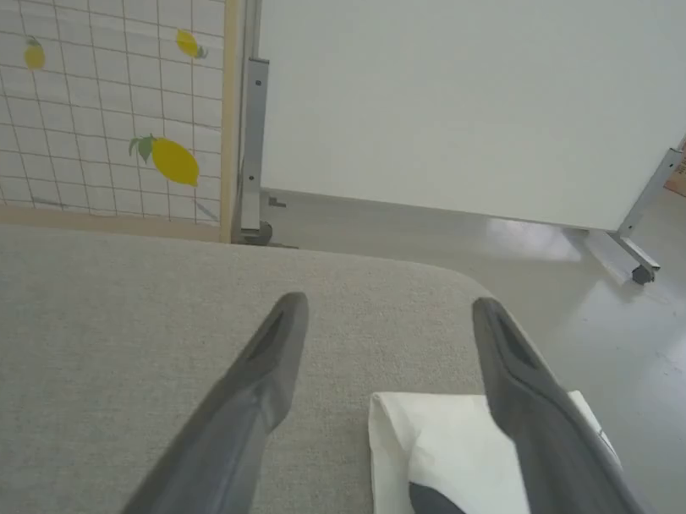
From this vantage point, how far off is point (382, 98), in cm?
Maybe 89.8 centimeters.
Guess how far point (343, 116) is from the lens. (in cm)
91.2 centimeters.
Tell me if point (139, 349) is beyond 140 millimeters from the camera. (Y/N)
Y.
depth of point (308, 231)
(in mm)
That's 1014 millimeters.
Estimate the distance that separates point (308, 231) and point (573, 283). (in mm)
Estimated: 725 millimeters.
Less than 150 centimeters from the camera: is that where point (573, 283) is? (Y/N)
Y.
